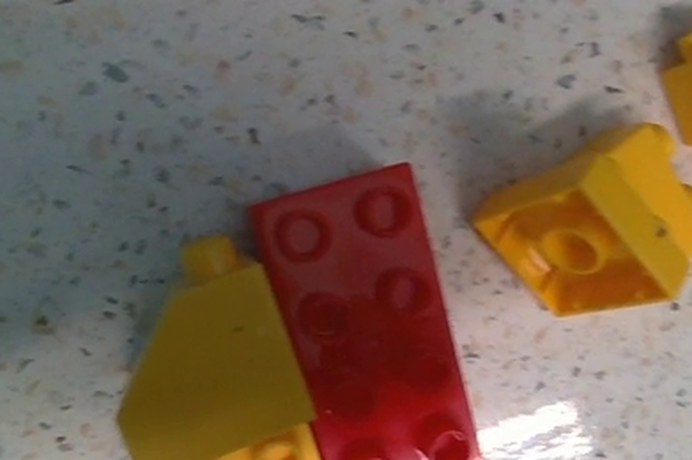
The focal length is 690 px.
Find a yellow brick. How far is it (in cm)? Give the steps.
Location: (230, 434)
Endpoints: (122, 400), (288, 338)
Span in pixels = sqrt((288 - 122)^2 + (400 - 338)^2) = 177 px
Actual span ≈ 2.9 cm
Distance = focal length * actual span / span in pixels = 690 * 2.9 / 177 = 11.3 cm
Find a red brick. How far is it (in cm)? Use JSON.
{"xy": [367, 331], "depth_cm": 13.1}
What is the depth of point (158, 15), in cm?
13.5
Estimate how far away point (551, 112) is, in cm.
15.5
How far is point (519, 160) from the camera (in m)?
0.155
